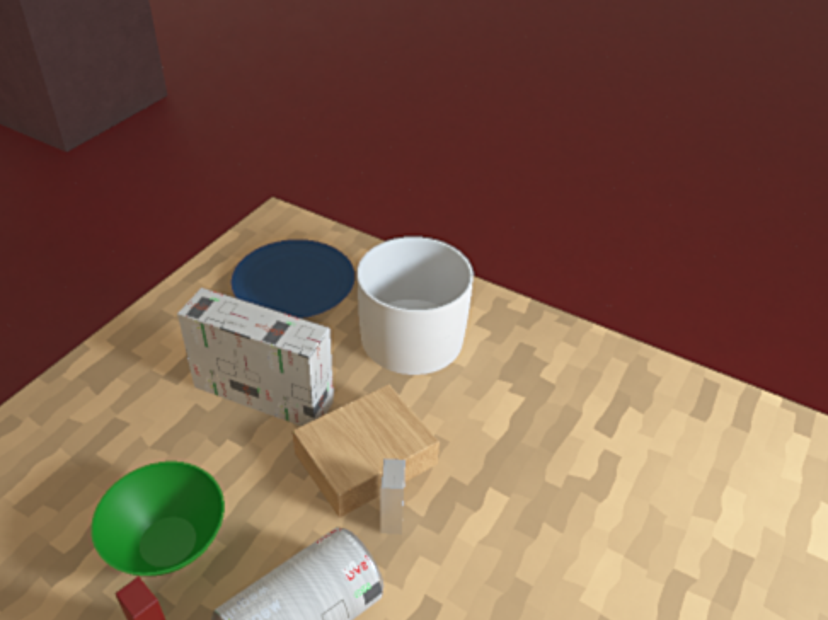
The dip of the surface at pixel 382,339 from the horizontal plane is 88 deg.
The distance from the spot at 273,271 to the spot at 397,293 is 162 millimeters.
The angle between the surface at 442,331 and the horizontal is 89 deg.
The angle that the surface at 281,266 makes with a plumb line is 88 deg.
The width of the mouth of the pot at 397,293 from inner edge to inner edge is 115 millimeters.
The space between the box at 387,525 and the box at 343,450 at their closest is 9 millimeters.
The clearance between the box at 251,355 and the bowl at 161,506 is 108 millimeters.
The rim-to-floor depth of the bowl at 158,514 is 42 millimeters.
